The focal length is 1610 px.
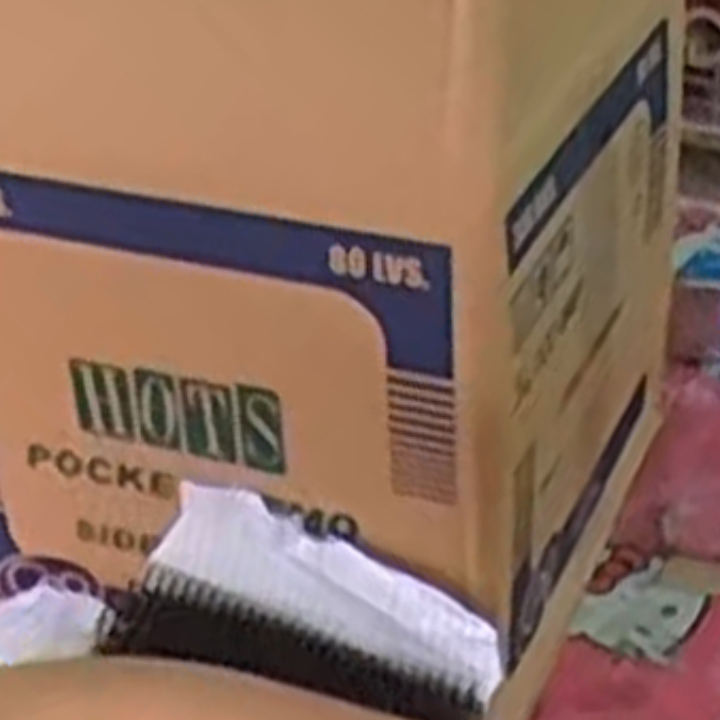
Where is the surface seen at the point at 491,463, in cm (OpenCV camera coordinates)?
(5.4, 4.2, 66.6)

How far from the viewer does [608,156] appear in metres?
0.742

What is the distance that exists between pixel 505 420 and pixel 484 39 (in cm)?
16.9

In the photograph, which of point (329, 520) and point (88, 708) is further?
point (329, 520)

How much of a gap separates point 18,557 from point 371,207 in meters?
0.289

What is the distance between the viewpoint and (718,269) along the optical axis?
0.988 m

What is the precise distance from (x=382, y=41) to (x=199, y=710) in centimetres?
32.0

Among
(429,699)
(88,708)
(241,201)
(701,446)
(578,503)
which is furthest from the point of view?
(701,446)

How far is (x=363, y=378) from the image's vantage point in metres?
0.660

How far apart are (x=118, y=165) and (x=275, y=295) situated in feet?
0.267

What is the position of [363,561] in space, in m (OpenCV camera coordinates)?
(0.002, 0.085, 0.697)

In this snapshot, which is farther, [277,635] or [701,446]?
[701,446]

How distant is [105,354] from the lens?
2.328 ft

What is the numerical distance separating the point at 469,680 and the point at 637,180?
0.261 m

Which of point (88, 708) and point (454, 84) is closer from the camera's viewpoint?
point (88, 708)

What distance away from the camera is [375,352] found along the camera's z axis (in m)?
0.650

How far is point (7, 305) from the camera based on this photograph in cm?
72.0

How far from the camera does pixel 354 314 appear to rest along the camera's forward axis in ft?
2.117

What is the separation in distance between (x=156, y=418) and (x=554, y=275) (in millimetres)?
183

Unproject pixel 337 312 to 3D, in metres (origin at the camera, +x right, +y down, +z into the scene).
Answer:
(-0.009, -0.019, 0.648)

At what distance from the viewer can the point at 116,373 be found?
715 mm

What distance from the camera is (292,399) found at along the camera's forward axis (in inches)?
26.86

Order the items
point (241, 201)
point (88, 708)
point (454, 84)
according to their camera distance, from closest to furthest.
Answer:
point (88, 708), point (454, 84), point (241, 201)
